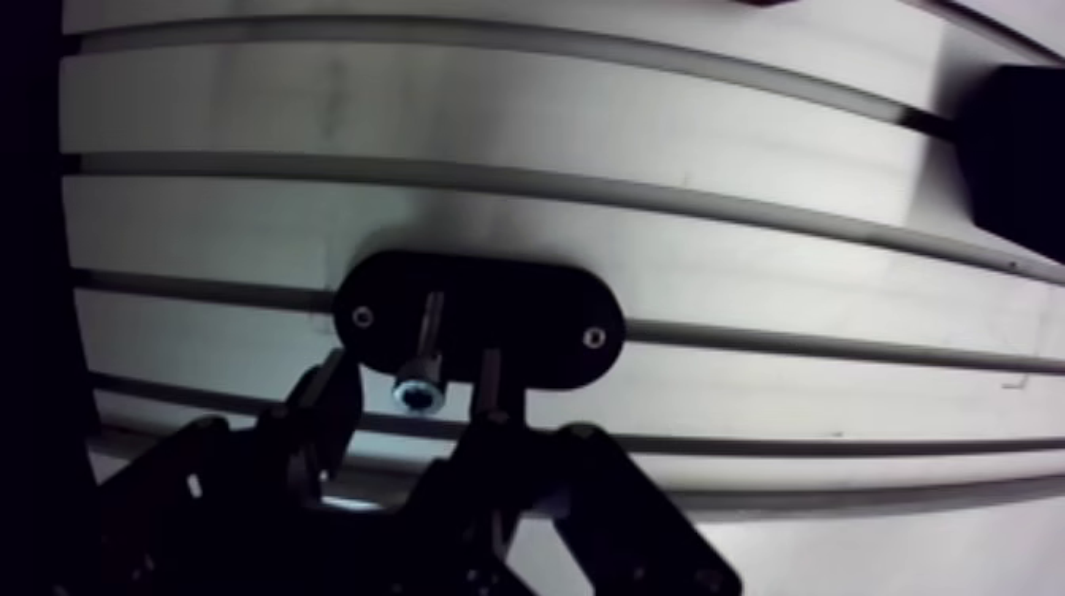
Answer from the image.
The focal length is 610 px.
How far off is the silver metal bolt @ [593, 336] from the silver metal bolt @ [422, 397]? 2.7 inches.
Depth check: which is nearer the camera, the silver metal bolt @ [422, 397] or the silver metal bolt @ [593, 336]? The silver metal bolt @ [422, 397].
